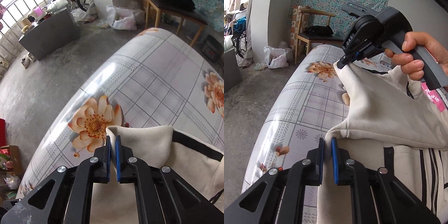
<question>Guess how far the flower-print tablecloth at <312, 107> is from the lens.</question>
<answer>16 cm</answer>
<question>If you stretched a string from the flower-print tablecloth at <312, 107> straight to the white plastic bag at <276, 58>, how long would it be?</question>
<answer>123 cm</answer>
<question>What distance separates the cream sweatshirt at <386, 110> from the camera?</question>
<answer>18 cm</answer>
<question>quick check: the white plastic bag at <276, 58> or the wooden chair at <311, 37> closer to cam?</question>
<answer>the wooden chair</answer>
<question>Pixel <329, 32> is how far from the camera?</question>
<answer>91 cm</answer>
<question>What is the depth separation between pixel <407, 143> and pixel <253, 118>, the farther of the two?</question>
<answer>45 cm</answer>
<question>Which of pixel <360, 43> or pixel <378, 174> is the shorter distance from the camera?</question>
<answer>pixel <378, 174></answer>
